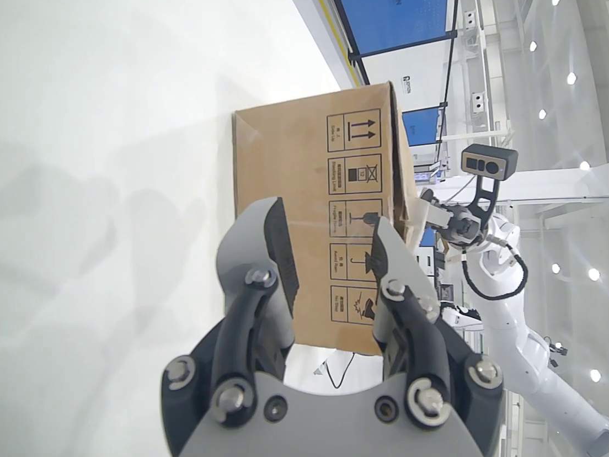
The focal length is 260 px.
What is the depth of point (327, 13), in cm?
225.6
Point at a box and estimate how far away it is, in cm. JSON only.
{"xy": [315, 198], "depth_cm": 23.6}
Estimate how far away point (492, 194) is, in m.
0.38
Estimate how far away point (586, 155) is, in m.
4.91
